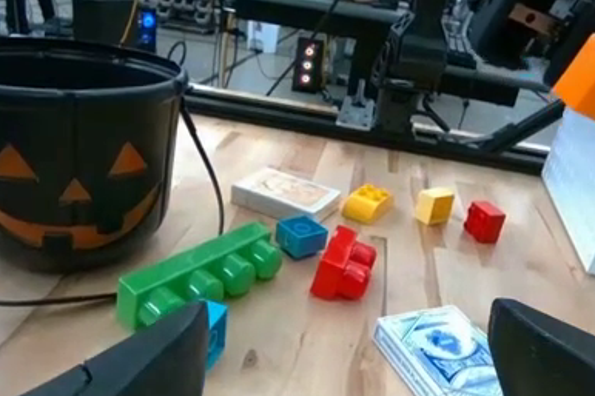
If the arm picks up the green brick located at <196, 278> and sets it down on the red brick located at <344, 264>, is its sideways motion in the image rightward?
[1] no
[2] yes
[2] yes
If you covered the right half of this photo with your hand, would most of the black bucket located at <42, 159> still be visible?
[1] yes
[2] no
[1] yes
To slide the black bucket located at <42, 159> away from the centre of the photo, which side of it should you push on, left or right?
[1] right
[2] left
[1] right
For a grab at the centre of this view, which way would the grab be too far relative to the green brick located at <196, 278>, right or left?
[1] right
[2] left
[1] right
